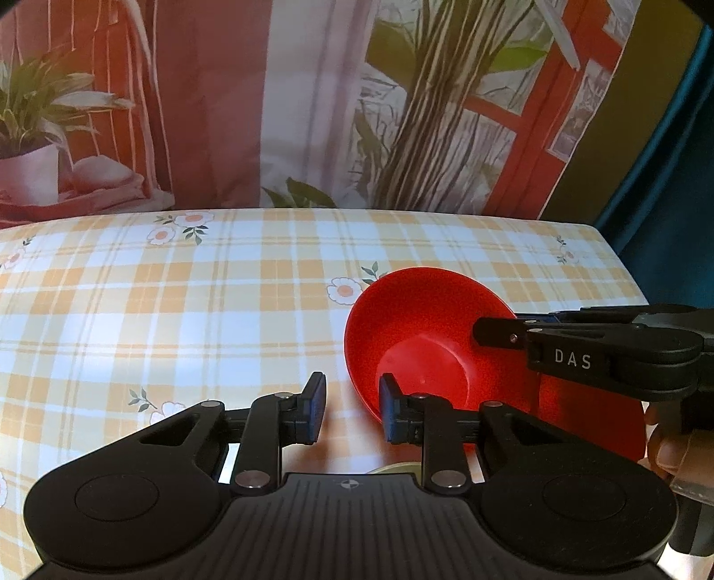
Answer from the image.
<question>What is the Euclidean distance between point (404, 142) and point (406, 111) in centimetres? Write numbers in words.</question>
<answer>four centimetres</answer>
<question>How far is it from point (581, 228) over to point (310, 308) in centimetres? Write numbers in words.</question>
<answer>forty centimetres</answer>
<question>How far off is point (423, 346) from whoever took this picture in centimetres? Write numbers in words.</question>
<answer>twenty centimetres</answer>
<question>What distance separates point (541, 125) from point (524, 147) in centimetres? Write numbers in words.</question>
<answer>four centimetres</answer>
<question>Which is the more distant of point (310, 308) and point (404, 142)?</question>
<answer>point (404, 142)</answer>
